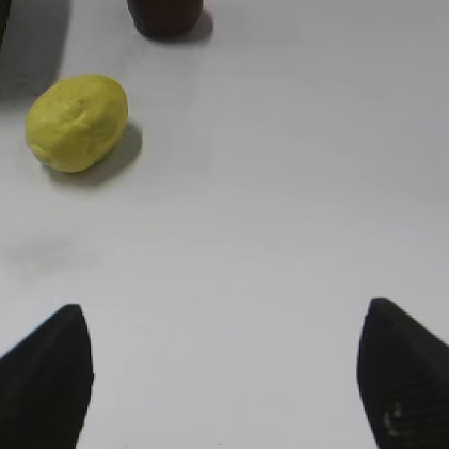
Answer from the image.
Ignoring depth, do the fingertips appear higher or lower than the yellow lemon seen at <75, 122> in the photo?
Lower.

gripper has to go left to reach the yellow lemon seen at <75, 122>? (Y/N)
Y.

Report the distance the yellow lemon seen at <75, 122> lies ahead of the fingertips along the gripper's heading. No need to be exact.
13 inches.

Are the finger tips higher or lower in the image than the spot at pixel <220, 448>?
Higher.

